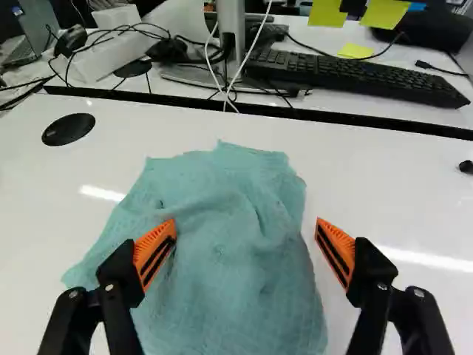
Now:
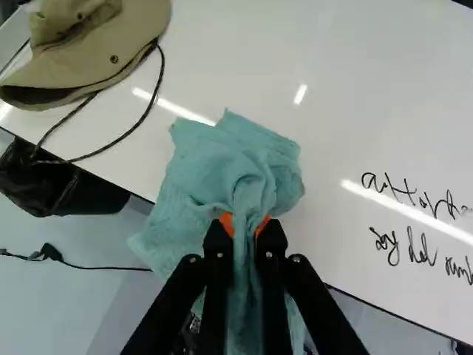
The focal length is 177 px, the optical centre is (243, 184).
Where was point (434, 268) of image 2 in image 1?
out of view
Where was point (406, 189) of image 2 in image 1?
out of view
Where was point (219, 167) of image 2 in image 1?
moved
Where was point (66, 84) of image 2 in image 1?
out of view
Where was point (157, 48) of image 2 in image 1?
out of view
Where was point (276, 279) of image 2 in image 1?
on the gripper
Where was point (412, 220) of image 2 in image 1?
out of view
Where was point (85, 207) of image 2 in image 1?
out of view
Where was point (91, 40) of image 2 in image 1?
out of view
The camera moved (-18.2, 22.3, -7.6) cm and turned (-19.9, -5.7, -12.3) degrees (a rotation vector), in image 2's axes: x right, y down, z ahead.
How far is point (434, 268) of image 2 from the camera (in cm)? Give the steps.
Same point in image 1: out of view, so can't triangulate
Estimated depth ≈ 20.1 cm
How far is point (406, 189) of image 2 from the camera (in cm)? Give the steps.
Same point in image 1: out of view, so can't triangulate
Estimated depth ≈ 22.6 cm
